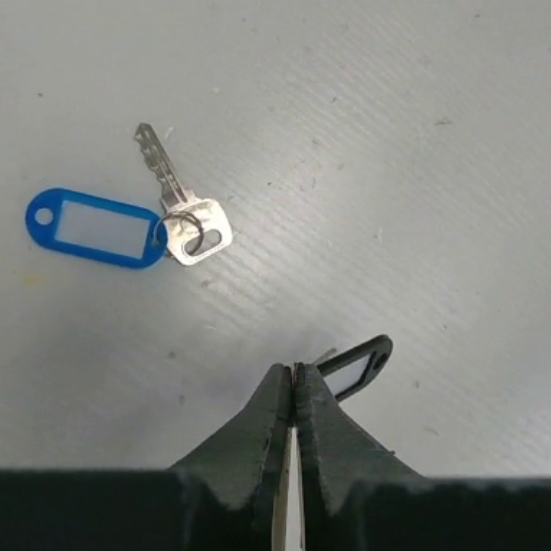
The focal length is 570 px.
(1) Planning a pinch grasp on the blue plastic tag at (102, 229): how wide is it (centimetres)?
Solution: 2.1
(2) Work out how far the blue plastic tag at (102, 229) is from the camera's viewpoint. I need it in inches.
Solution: 7.8
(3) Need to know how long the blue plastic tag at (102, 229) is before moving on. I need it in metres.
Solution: 0.049
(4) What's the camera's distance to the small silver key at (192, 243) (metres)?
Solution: 0.208
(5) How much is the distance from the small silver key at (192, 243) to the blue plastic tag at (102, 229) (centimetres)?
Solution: 3.2
